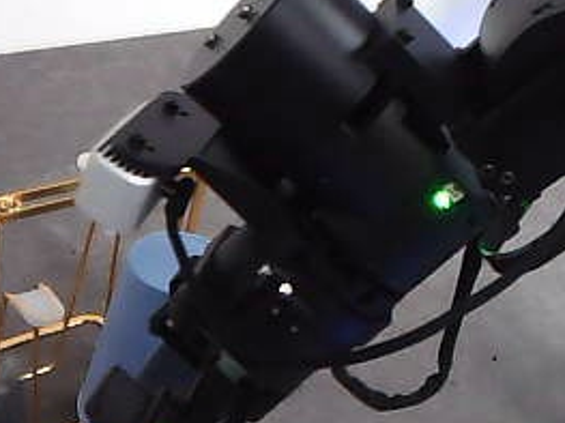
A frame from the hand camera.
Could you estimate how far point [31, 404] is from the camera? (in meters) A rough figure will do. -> 0.61
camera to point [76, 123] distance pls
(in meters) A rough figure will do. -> 0.86
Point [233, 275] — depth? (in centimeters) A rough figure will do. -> 34
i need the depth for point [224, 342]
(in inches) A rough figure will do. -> 14
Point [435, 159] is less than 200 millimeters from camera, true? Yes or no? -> no
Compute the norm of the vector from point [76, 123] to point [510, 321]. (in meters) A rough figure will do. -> 0.41
